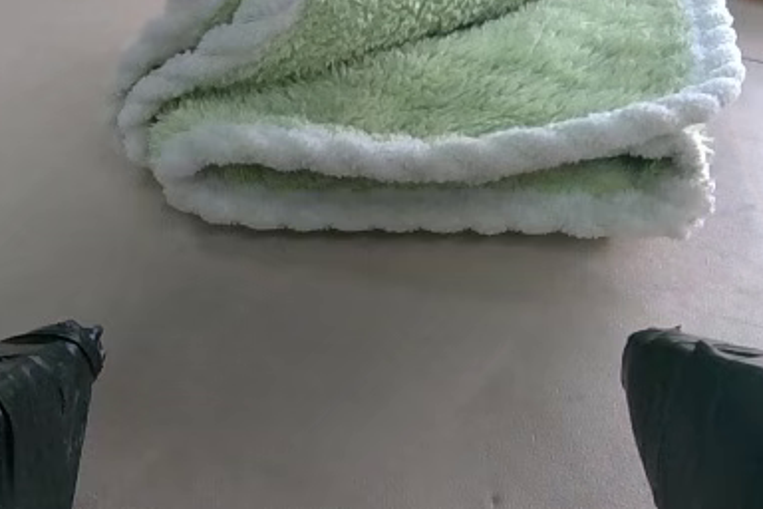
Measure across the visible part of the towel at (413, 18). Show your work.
Real size ≈ 12.4 cm
Edge pixels: (163, 13), (729, 25)
Size in pixels = sqrt((729 - 163)^2 + (25 - 13)^2) = 566 px
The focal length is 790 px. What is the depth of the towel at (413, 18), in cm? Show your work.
Depth = focal length * real size / size in pixels = 790 * 12.4 / 566 = 17.3 cm
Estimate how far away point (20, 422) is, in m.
0.076
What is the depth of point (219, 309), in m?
0.148
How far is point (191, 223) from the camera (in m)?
0.170
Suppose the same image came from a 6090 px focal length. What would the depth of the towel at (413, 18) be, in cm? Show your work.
Depth = focal length * real size / size in pixels = 6090 * 12.4 / 566 = 133.4 cm
